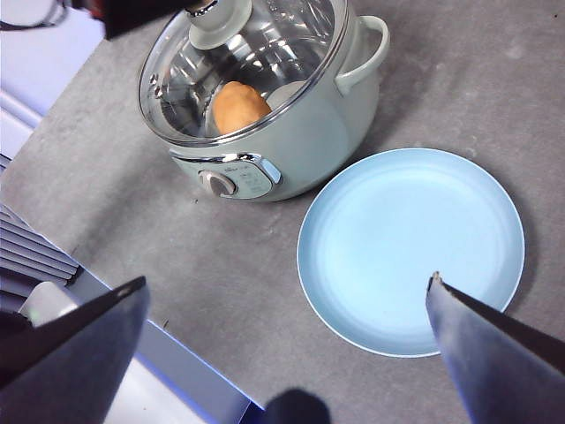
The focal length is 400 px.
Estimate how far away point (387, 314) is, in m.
0.364
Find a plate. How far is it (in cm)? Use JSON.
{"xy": [410, 248], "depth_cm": 38.3}
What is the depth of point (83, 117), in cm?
74.5
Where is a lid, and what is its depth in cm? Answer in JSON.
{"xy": [266, 53], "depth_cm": 51.4}
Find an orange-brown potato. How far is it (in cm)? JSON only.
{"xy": [240, 105], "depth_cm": 41.1}
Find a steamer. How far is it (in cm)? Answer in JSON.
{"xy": [300, 142], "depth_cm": 37.7}
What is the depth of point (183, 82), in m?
0.484
